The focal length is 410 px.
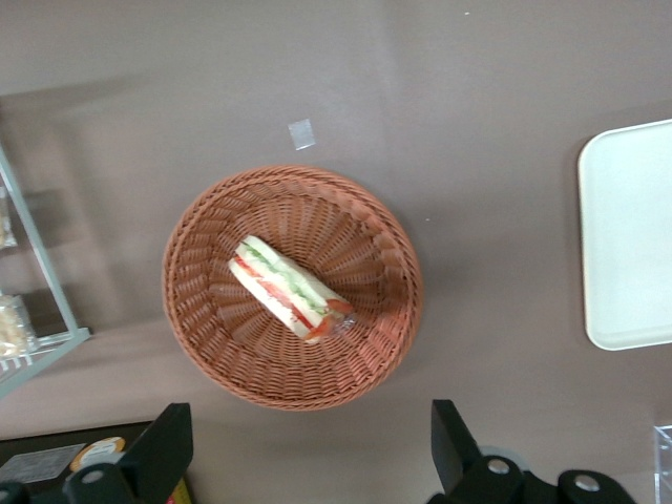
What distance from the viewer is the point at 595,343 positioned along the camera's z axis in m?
0.51

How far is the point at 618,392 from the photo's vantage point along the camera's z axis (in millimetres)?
530

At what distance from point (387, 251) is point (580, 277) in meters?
0.24

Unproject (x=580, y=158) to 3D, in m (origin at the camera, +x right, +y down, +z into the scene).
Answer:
(0.269, -0.111, 0.451)

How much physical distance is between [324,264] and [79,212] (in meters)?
0.31

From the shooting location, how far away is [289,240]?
1.598 ft

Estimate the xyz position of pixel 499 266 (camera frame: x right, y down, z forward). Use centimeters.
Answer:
(19.4, 1.0, 49.3)

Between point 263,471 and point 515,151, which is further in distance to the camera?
point 263,471

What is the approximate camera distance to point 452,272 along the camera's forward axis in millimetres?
498

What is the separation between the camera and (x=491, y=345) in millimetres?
522

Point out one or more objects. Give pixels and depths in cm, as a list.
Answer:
- basket (210, 315): 50.3 cm
- sandwich (292, 288): 44.2 cm

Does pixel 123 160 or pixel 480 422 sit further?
pixel 480 422

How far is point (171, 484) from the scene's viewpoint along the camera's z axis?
13.0 centimetres

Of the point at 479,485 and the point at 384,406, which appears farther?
the point at 384,406

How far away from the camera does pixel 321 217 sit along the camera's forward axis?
472 mm

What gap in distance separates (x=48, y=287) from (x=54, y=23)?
316 mm

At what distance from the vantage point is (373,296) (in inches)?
19.23

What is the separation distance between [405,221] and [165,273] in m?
0.28
